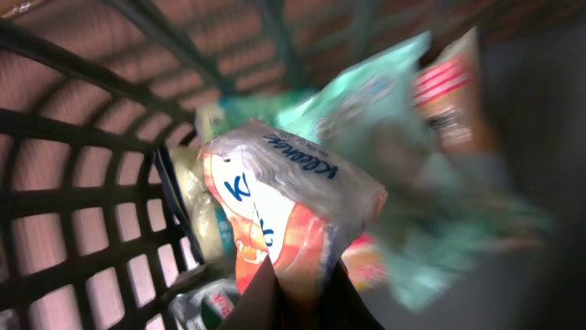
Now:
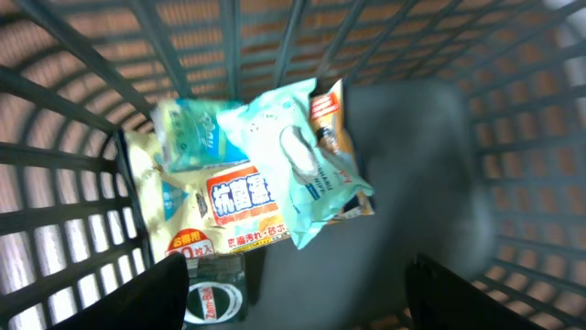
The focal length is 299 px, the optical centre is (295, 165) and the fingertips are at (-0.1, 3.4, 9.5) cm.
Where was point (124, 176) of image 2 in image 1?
[173, 202]
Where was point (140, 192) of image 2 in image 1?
[193, 221]
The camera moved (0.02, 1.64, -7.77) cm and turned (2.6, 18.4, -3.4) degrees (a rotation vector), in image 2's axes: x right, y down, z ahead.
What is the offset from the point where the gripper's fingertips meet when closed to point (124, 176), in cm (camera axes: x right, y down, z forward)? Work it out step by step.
Same point in image 1: (173, 202)
Lens distortion: small
Without the rotation = (173, 202) rotated by (-2.6, -18.4, 3.4) degrees = (34, 213)
Shift in x = 34 - 124 = -90 px
Pixels from centre = 34 - 295 = -261 px
Depth = (focal length · move right - pixels from centre · move ahead) / shift = (299 · 0.02 - (-261) · (-7.77)) / (-90) = (5.98 - 2027.97) / (-90) = -2021.99 / (-90) = 22.5 cm
Right of the camera ≈ -13.1 cm
Down from the camera ≈ 0.8 cm
Offset = (right, down, depth) - fingertips = (-13.1, 0.8, 22.5) - (-0.1, 3.4, 9.5) = (-13.0, -2.6, 13.0) cm
If I closed now, would that point be between the fingertips? no
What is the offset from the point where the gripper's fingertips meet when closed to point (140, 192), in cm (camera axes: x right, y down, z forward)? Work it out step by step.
Same point in image 1: (193, 221)
Lens distortion: small
Without the rotation = (193, 221) rotated by (-2.6, -18.4, 3.4) degrees = (61, 237)
Shift in x = 61 - 140 = -79 px
Pixels from centre = 61 - 295 = -234 px
Depth = (focal length · move right - pixels from centre · move ahead) / shift = (299 · 0.02 - (-234) · (-7.77)) / (-79) = (5.98 - 1818.18) / (-79) = -1812.2 / (-79) = 22.9 cm
Right of the camera = (x - centre x) · depth / focal length = (140 - 295) · 22.9 / 299 = -11.9 cm
Down from the camera = (y - centre y) · depth / focal length = (192 - 165) · 22.9 / 299 = 2.1 cm
Offset = (right, down, depth) - fingertips = (-11.9, 2.1, 22.9) - (-0.1, 3.4, 9.5) = (-11.8, -1.3, 13.4) cm
If I closed now, would that point be between the fingertips? no
